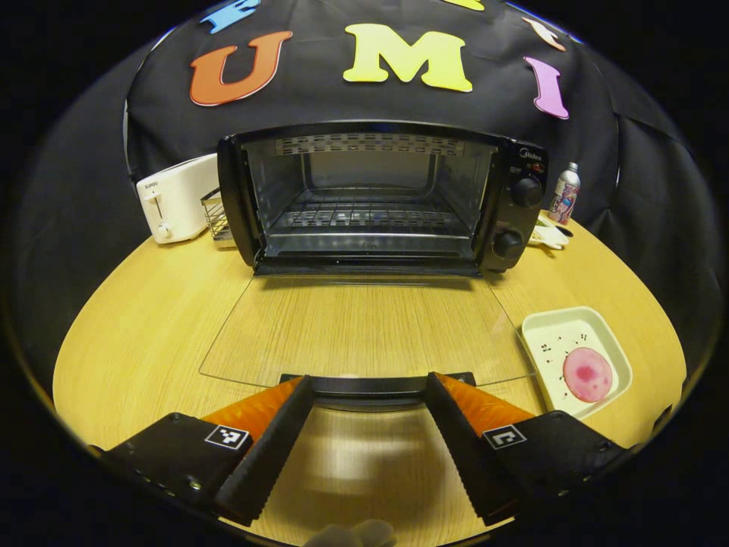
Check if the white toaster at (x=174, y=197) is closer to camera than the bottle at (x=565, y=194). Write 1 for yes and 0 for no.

1

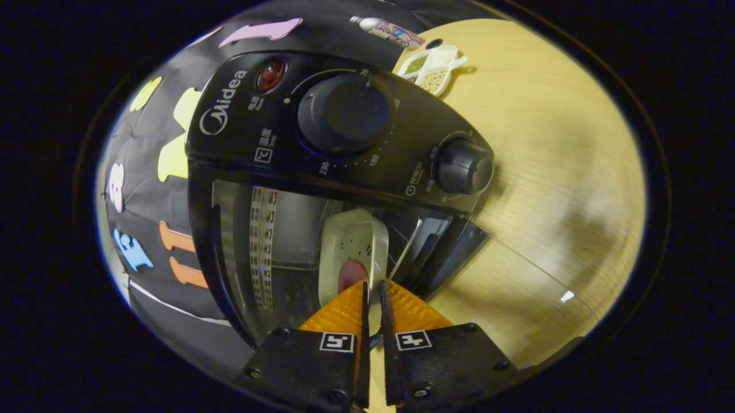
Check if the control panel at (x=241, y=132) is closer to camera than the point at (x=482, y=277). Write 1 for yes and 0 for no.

1

